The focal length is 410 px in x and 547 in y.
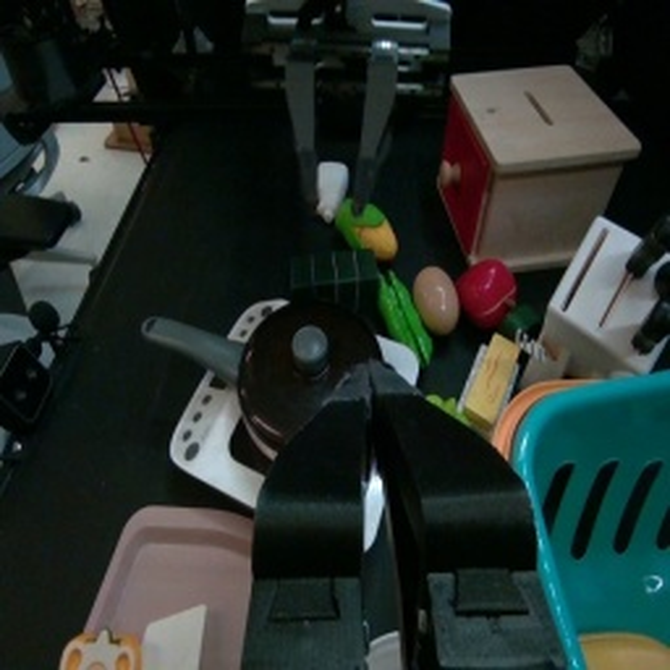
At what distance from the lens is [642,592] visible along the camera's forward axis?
28.9 cm

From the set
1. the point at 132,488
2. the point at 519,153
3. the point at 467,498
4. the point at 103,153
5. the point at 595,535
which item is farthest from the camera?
the point at 103,153

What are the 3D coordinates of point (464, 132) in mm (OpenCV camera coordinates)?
(140, -168, 455)

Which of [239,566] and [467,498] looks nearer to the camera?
[467,498]

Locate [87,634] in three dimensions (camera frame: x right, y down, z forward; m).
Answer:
(-0.157, 0.141, 0.255)

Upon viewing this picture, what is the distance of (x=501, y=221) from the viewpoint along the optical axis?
0.441 meters

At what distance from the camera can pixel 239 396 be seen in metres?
0.300

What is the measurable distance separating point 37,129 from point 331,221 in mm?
522

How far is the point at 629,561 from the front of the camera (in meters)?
0.296

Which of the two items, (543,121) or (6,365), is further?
(543,121)

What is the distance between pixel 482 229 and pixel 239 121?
1.445ft

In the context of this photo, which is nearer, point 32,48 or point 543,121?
point 543,121

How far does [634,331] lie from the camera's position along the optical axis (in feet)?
0.907

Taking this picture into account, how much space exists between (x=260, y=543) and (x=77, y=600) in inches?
11.82

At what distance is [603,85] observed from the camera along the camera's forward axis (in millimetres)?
722

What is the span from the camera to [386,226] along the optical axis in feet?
1.542

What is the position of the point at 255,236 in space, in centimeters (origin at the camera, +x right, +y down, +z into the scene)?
(-10.3, -9.0, 50.8)

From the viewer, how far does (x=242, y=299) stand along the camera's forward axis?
44.8cm

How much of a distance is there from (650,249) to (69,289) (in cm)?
156.0

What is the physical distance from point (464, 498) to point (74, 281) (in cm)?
161.0

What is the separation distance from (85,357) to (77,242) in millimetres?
1347

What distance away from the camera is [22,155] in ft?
4.067

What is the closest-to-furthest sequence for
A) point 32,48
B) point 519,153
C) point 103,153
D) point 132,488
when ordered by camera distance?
point 132,488 < point 519,153 < point 32,48 < point 103,153
